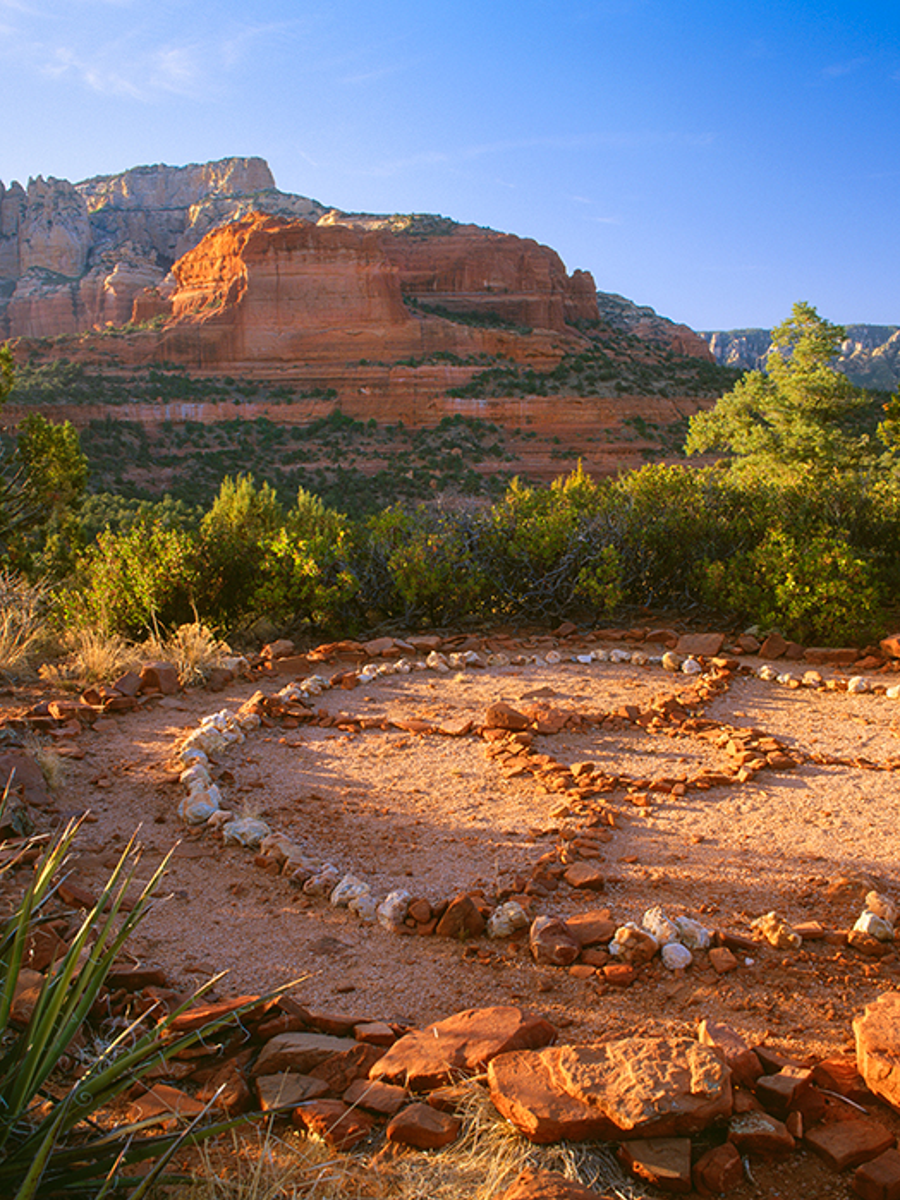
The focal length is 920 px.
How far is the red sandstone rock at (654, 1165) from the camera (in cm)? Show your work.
Endpoints: (617, 1157), (690, 1157)
Physical span ≈ 18.7 cm
Apparent span = 690 - 617 = 73 px
Distance from the camera = focal length × physical span / apparent span = 920 × 18.7 / 73 = 235.7 cm
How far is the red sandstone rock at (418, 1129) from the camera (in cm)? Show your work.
Endpoints: (390, 1119), (457, 1136)
Physical span ≈ 18.2 cm
Apparent span = √((457 - 390)² + (1136 - 1119)²) = 69 px
Distance from the camera = focal length × physical span / apparent span = 920 × 18.2 / 69 = 242.7 cm
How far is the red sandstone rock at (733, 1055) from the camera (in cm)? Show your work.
Endpoints: (702, 1020), (754, 1084)
Physical span ≈ 24.8 cm
Apparent span = √((754 - 702)² + (1084 - 1020)²) = 82 px
Distance from the camera = focal length × physical span / apparent span = 920 × 24.8 / 82 = 278.2 cm
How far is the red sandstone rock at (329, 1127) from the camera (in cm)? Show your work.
Endpoints: (297, 1106), (365, 1138)
Physical span ≈ 20.2 cm
Apparent span = √((365 - 297)² + (1138 - 1106)²) = 75 px
Distance from the camera = focal length × physical span / apparent span = 920 × 20.2 / 75 = 247.8 cm
